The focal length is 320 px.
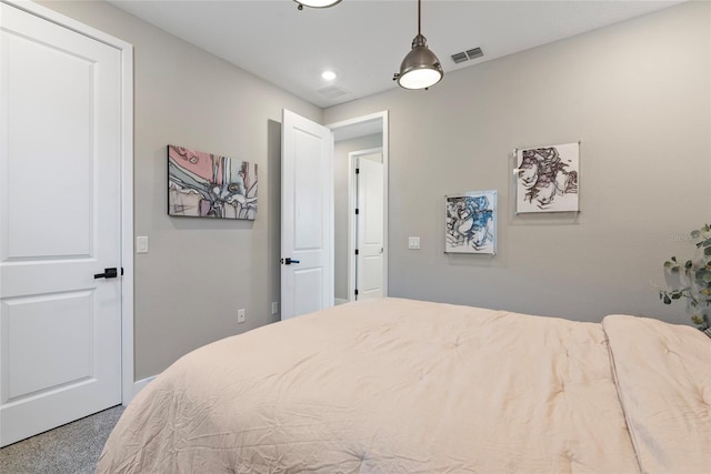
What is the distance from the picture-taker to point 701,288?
2.04 metres

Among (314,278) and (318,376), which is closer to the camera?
(318,376)

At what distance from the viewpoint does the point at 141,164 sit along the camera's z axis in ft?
7.41

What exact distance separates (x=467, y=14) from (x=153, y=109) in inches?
91.1

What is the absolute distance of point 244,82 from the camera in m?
2.95

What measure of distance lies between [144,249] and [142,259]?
0.24 ft

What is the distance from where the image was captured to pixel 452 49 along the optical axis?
2.60 m

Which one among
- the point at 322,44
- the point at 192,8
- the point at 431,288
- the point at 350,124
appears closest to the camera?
the point at 192,8

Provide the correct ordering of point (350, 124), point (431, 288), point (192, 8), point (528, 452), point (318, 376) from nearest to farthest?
point (528, 452)
point (318, 376)
point (192, 8)
point (431, 288)
point (350, 124)

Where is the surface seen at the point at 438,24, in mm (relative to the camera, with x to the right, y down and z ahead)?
(595, -1526, 2295)

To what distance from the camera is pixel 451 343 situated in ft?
4.35

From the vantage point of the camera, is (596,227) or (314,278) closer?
(596,227)

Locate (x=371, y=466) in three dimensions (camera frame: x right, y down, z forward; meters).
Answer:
(0.03, 0.49, 0.68)

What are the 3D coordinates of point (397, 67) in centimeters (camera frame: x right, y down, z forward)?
(37, -153, 287)

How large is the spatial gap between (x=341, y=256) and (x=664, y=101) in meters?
3.82

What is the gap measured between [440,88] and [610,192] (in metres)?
1.64

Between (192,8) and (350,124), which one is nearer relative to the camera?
(192,8)

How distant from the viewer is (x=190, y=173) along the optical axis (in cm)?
250

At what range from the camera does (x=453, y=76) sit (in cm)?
292

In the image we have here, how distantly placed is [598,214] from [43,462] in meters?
3.67

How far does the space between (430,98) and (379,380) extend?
2798 mm

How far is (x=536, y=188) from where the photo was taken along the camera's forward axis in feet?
8.27

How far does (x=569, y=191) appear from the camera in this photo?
2398mm
